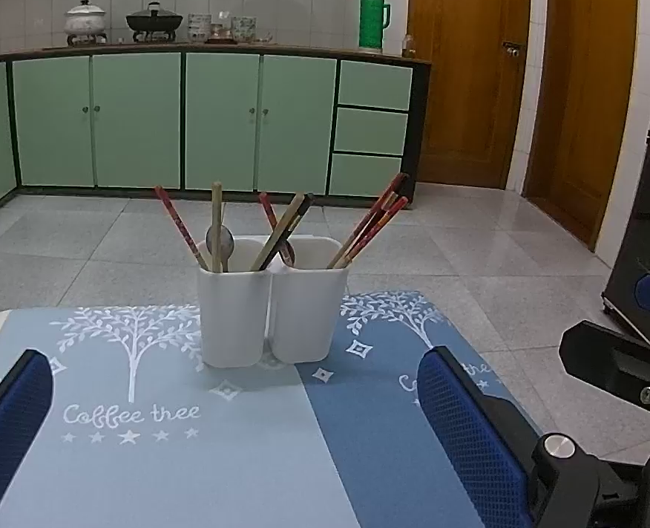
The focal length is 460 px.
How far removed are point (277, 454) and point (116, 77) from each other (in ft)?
6.726

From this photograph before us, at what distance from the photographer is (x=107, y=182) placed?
6.949 ft

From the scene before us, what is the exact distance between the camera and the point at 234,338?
1.479 feet

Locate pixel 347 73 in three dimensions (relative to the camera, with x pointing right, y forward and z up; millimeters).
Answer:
(132, 2030, 890)

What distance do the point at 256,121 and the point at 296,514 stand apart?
198.7cm

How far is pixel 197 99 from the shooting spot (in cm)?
198.8

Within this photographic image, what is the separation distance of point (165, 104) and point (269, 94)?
50.4 centimetres

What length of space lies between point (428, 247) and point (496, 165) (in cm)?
133.1

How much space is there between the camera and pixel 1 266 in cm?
141.7

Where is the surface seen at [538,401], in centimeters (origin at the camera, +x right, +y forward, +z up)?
(64.8, 121.0, -41.0)

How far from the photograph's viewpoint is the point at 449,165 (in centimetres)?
293.3

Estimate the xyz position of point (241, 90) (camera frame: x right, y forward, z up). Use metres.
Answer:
(-0.375, 1.999, 0.813)

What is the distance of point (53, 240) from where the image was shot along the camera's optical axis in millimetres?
1672

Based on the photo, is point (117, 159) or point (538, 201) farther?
point (538, 201)

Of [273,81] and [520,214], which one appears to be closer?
[273,81]

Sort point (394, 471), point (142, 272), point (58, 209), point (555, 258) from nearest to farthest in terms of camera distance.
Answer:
point (394, 471) < point (142, 272) < point (58, 209) < point (555, 258)

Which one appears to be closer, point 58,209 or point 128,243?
point 128,243

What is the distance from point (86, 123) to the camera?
6.399 ft

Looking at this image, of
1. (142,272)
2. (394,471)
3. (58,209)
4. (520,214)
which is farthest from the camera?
(520,214)

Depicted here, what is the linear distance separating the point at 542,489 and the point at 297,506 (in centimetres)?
30.6

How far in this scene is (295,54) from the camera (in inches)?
76.86

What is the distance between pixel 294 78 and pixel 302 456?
1931 millimetres

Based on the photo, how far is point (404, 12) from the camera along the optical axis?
241.4 centimetres
